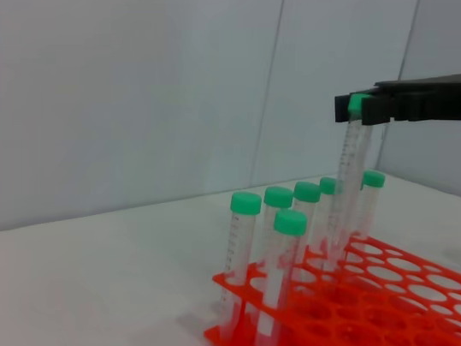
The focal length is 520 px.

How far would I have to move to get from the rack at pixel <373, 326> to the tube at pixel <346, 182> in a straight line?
approx. 10.6 centimetres
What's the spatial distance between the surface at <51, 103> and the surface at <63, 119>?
approx. 2.3 centimetres
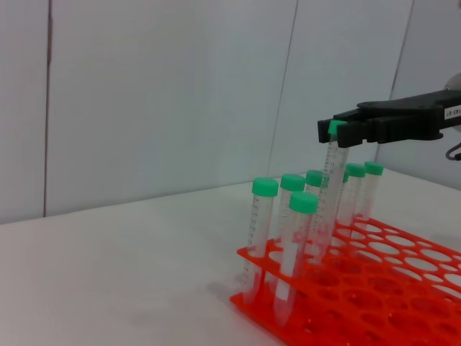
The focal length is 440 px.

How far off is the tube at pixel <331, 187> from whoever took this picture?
approx. 36.8 centimetres
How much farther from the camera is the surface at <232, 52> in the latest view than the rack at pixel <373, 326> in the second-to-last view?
27.7 centimetres
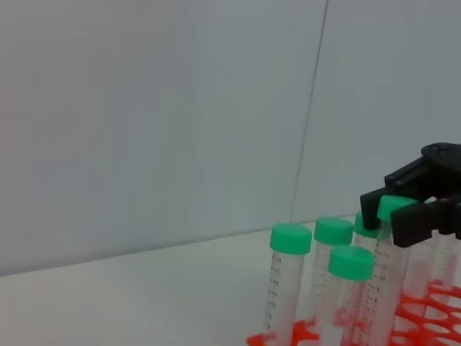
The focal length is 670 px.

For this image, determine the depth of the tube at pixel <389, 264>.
approx. 35.0 centimetres
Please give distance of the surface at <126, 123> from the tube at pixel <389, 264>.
approx. 28.9 centimetres
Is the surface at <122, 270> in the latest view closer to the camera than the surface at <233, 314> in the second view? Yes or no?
no
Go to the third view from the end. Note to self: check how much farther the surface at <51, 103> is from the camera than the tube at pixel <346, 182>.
approx. 11.2 centimetres
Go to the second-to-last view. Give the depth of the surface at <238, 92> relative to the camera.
approx. 65.7 centimetres
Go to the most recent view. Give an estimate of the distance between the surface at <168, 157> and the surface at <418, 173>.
approx. 29.5 centimetres
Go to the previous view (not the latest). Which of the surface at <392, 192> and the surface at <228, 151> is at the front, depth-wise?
the surface at <228, 151>
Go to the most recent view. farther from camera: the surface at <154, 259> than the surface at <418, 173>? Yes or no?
yes
